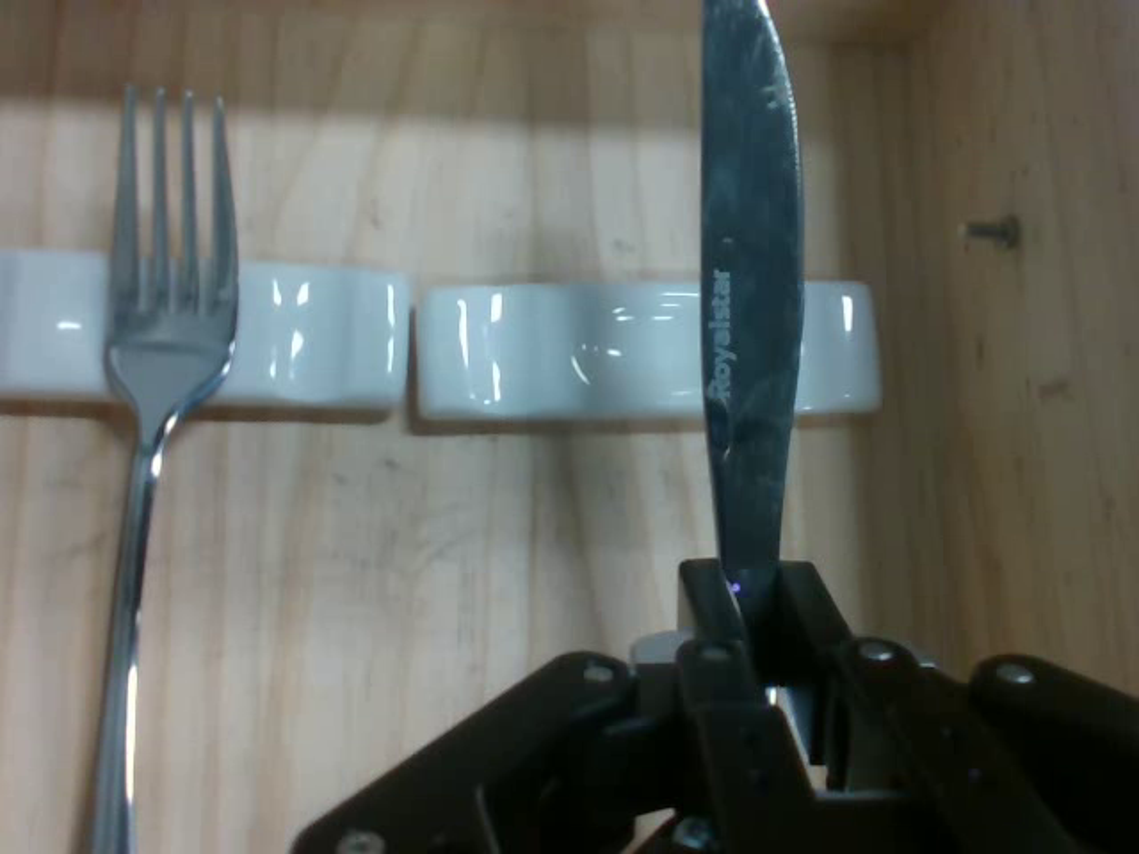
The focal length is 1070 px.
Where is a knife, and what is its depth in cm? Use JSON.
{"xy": [748, 303], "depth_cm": 17.4}
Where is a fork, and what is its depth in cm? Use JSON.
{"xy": [157, 356], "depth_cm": 23.8}
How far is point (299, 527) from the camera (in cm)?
25.1
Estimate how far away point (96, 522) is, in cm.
24.5
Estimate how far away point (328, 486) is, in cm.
25.3
